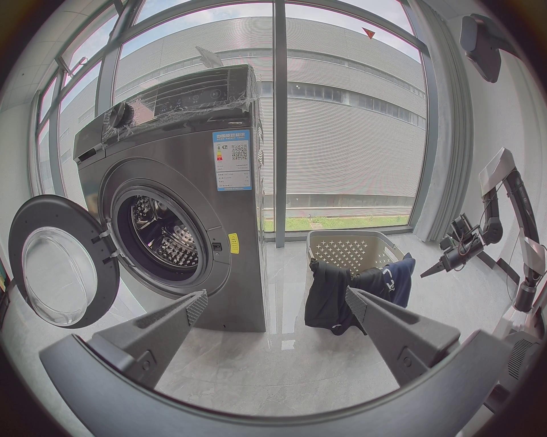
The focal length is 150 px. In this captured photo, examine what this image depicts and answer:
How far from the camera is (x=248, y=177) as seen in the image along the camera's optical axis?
0.877ft

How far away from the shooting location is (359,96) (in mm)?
782

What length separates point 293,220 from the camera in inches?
47.58

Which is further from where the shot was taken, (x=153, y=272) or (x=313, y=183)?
(x=313, y=183)

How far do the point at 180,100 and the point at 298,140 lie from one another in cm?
87.6

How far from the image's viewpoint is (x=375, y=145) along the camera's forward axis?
956 mm

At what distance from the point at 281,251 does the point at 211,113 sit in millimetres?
986

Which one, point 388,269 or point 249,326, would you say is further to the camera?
point 249,326

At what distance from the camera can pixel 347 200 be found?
116.6 cm

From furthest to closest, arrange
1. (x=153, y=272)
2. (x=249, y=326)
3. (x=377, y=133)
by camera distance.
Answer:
1. (x=377, y=133)
2. (x=249, y=326)
3. (x=153, y=272)

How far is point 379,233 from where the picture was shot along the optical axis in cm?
59.8

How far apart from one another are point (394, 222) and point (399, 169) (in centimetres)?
57.9

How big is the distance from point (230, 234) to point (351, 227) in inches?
49.55

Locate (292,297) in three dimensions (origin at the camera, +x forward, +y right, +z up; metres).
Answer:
(0.714, 0.100, -0.415)

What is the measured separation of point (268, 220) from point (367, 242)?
27.96 inches

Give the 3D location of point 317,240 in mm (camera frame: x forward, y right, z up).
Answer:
(646, 201, -102)

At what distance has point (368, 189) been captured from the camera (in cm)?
112.2

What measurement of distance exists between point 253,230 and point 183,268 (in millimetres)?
347

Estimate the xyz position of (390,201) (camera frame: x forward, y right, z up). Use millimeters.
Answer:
(1207, 1151, 159)

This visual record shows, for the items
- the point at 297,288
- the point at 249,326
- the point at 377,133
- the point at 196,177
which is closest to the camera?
the point at 196,177

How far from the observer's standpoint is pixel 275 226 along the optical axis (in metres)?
1.05

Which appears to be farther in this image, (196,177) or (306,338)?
(306,338)

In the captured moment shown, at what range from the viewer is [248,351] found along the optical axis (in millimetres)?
458
